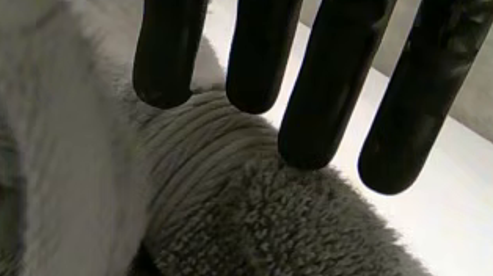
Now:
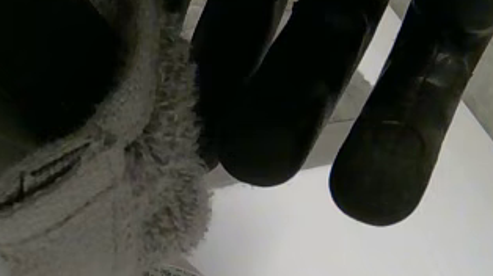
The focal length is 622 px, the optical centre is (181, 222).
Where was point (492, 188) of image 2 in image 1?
out of view
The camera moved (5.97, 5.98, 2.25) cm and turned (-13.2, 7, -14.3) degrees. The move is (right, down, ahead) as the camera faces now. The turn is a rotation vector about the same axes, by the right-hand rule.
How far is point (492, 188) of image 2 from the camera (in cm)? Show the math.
In image 1: out of view, so can't triangulate
Estimated depth ≈ 53.7 cm
